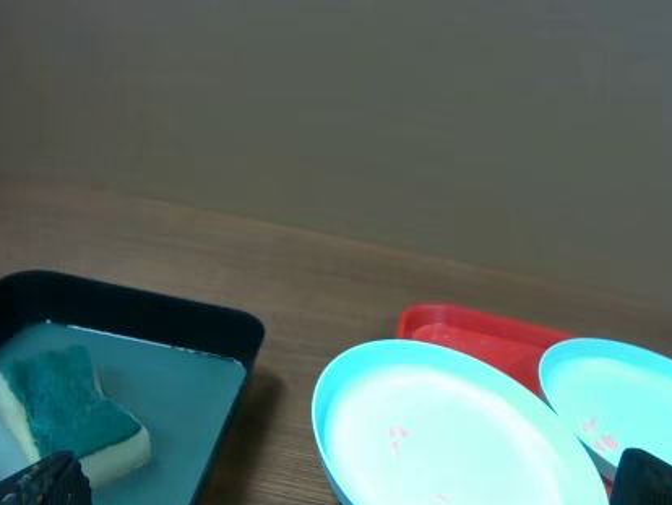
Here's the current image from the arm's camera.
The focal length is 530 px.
**Question:** If the green-topped sponge swapped spots with whatever lies at the centre of the frame, would the green-topped sponge head right or left?
**Answer:** right

**Question:** Suppose another picture is butted against this photo's right edge. Is the green-topped sponge nearer that shared border than the opposite edge?
**Answer:** no

